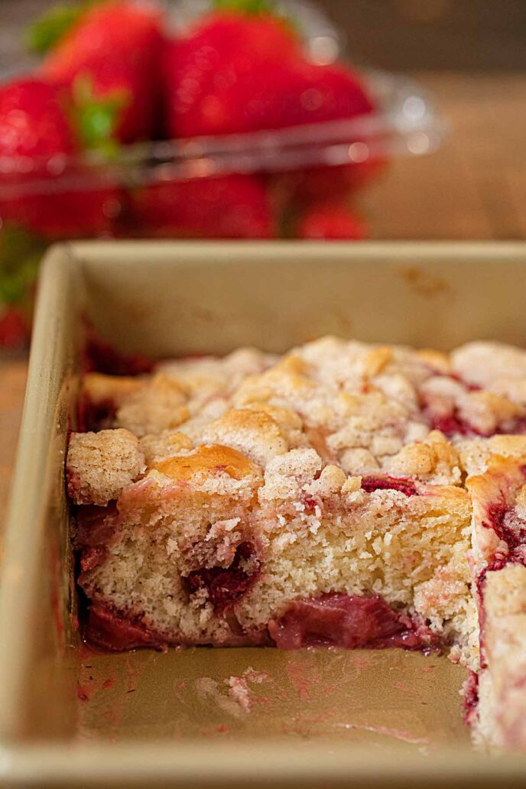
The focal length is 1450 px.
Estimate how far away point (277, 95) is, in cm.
31.9
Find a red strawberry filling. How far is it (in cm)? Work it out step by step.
Position in the image: (345, 625)
Opposite edges: (271, 621), (430, 634)
Apparent size = sqrt((430 - 271)^2 + (634 - 621)^2) = 160 px
Real size: about 2.7 cm
Distance from the camera = focal length * real size / apparent size = 1450 * 2.7 / 160 = 24.5 cm
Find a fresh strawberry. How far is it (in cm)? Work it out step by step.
Position in the image: (205, 208)
Opposite edges: (132, 210), (270, 208)
Apparent size = sqrt((270 - 132)^2 + (210 - 208)^2) = 138 px
Real size: about 2.9 cm
Distance from the camera = focal length * real size / apparent size = 1450 * 2.9 / 138 = 30.5 cm
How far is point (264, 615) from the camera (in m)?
0.246
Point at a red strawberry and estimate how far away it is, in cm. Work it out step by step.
Position in the image: (261, 92)
Opposite edges: (173, 43), (375, 163)
Apparent size = sqrt((375 - 173)^2 + (163 - 43)^2) = 235 px
Real size: about 5.2 cm
Distance from the camera = focal length * real size / apparent size = 1450 * 5.2 / 235 = 32.1 cm
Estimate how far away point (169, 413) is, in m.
0.258
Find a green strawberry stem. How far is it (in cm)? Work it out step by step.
Position in the image: (96, 116)
Opposite edges: (85, 74), (107, 155)
Apparent size = sqrt((107 - 85)^2 + (155 - 74)^2) = 84 px
Real size: about 1.8 cm
Distance from the camera = focal length * real size / apparent size = 1450 * 1.8 / 84 = 31.1 cm
